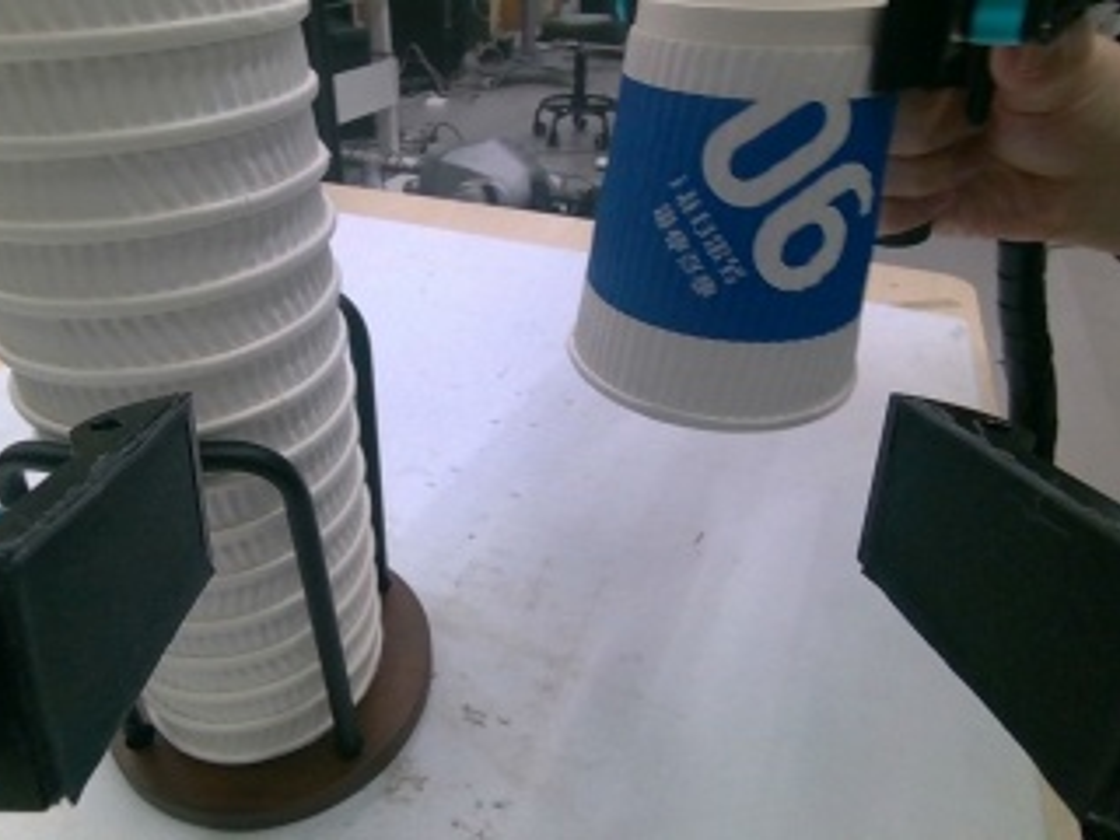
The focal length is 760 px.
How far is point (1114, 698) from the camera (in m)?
0.061
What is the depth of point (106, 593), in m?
0.075
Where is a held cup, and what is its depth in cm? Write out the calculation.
Location: (736, 211)
Edge pixels: (602, 185), (875, 227)
Size in pixels = sqrt((875 - 602)^2 + (227 - 185)^2) = 276 px
Actual size: about 6.2 cm
Distance from the camera = focal length * actual size / size in pixels = 760 * 6.2 / 276 = 17.1 cm
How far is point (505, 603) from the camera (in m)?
0.287
